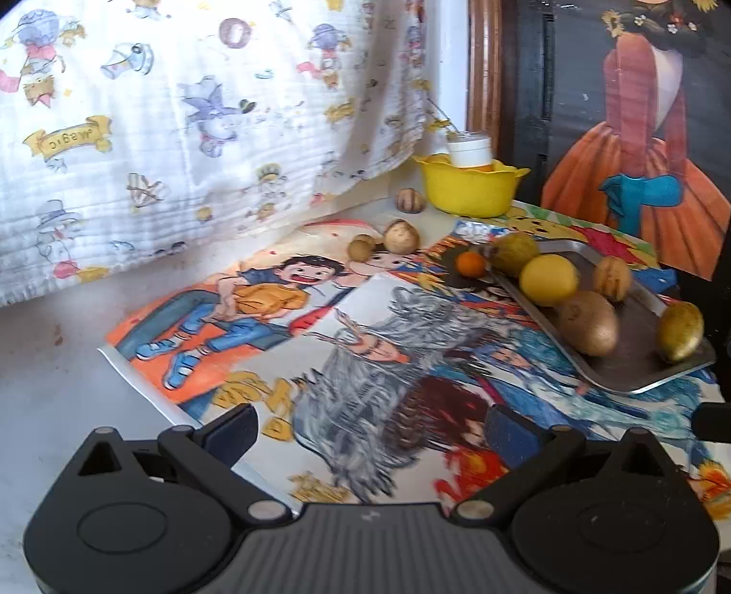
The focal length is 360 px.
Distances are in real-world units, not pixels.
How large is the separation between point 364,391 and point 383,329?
80 millimetres

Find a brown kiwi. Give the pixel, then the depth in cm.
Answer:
(588, 322), 24.2 cm

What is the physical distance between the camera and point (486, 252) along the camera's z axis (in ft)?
1.483

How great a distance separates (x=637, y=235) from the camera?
768mm

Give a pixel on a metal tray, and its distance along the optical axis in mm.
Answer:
(642,319), 309 mm

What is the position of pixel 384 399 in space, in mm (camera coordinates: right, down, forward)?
(12, 64, 218)

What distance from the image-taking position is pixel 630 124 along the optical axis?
658mm

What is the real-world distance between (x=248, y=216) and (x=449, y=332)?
8.80 inches

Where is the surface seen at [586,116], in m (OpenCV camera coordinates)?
(0.579, -0.490, 0.718)

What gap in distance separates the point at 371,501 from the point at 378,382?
9.9cm

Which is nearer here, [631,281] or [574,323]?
[574,323]

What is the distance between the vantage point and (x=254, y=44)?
0.260 metres

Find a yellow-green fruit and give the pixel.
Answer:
(680, 331)

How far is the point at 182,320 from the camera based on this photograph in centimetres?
28.7

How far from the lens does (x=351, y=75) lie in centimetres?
38.2

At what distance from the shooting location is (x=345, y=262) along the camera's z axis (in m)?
0.433

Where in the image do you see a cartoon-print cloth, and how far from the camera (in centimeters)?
(177, 132), 23.9 centimeters

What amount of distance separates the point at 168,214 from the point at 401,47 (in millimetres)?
487

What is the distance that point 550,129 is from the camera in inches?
31.05

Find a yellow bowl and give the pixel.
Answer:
(469, 190)

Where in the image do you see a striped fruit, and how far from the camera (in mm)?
(612, 278), 327 mm

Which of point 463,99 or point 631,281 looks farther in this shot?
point 463,99

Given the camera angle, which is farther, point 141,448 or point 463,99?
point 463,99
